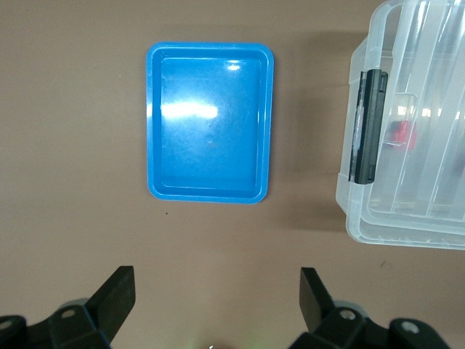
Operator: depth from camera for the lid at (208, 90)
Tell me briefly.
Robot: That's 610 mm.
Operator: How much is the width of the lid at (208, 90)? Tell me briefly.
Robot: Maybe 262 mm.
